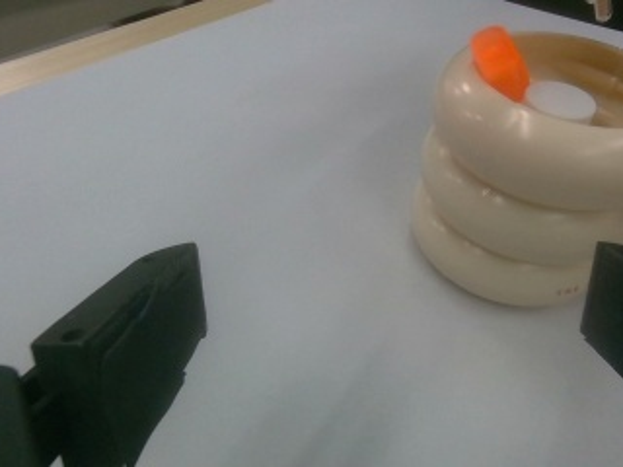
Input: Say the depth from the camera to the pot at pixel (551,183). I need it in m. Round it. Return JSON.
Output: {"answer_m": 0.14}
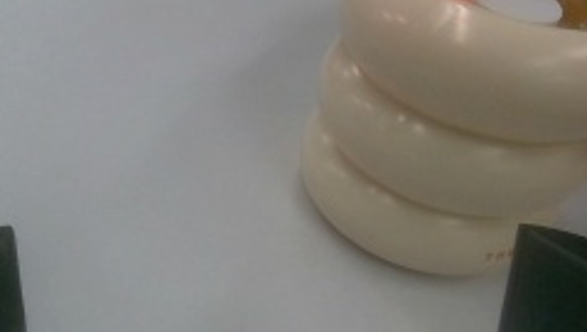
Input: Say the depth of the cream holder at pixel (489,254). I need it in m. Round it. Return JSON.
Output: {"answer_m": 0.20}
